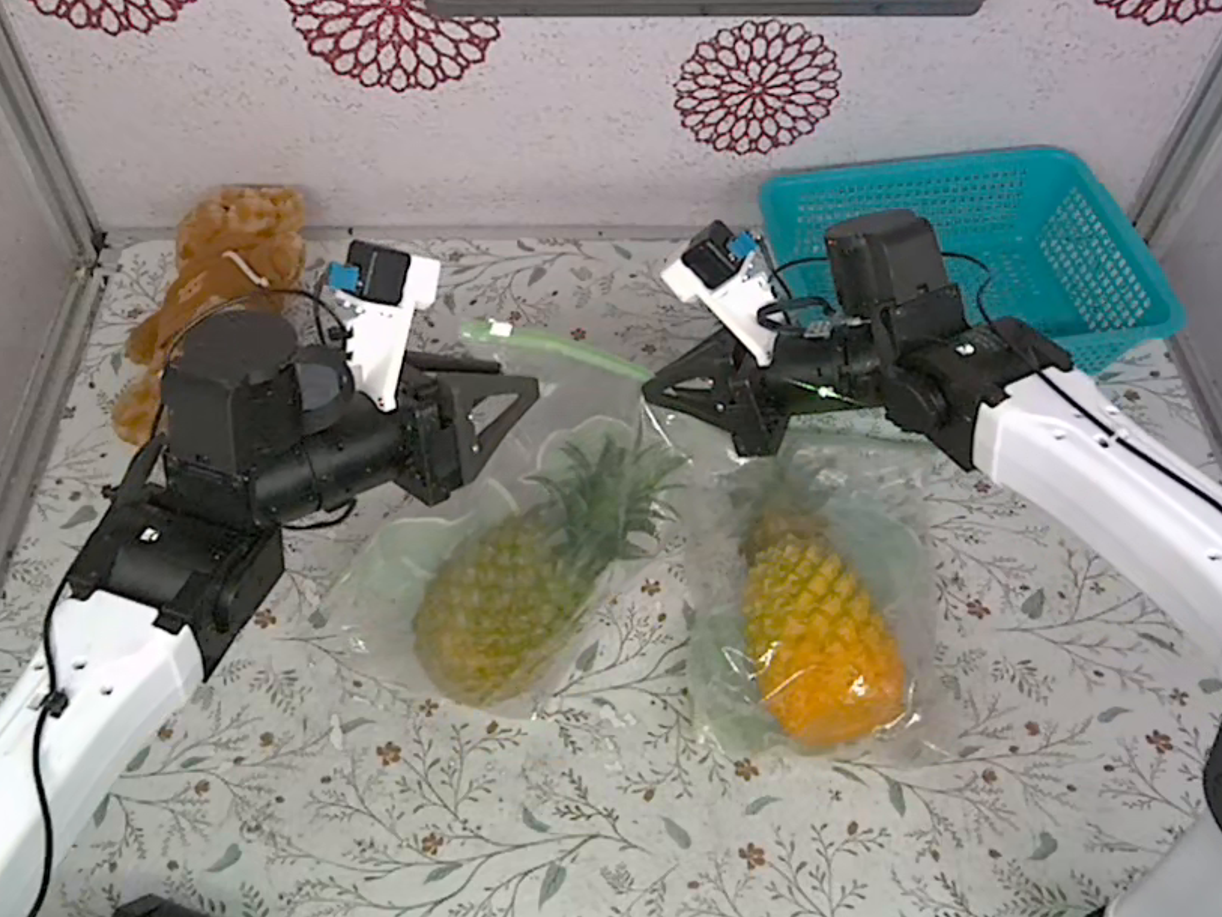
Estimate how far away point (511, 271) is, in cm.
120.9
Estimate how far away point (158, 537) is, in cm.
54.9
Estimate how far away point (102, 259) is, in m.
1.260
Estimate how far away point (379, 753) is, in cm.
87.8
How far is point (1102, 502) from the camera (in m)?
0.544
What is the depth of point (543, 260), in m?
1.221
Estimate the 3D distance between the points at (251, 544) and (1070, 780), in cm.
66.9
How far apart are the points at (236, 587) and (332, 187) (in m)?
0.752
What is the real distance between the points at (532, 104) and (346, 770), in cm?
65.9
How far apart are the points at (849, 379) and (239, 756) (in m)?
0.555
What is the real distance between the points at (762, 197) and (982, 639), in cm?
46.6
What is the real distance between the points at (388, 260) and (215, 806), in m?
0.488
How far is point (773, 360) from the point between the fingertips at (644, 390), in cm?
11.0
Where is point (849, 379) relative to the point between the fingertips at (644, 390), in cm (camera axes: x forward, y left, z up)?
-8.7, -12.5, 1.1
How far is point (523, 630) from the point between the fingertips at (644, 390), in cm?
19.9
